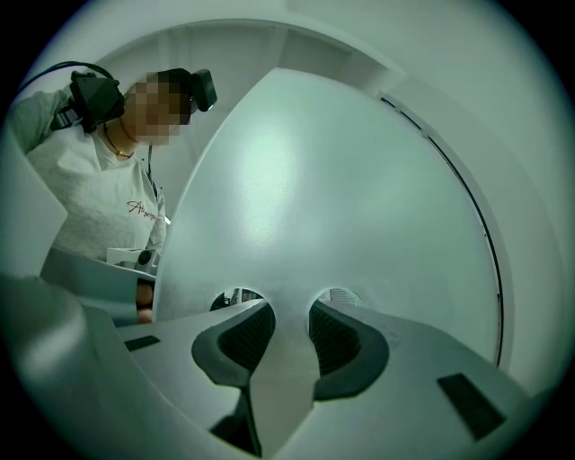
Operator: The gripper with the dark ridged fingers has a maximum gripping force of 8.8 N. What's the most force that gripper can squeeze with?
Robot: The gripper's maximum gripping force is 8.8 N.
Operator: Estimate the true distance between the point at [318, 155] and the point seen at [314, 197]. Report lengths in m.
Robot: 0.047 m
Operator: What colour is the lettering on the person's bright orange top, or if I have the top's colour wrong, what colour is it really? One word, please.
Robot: White
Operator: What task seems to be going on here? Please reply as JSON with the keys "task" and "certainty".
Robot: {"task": "a person wearing head-mounted gear seems to be working with a gripper near a large pale panel", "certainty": "low"}
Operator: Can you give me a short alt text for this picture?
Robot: A fisheye view past two dark gripper fingers shows a large smooth pale panel, with a person in a light top and head-mounted gear at the left.
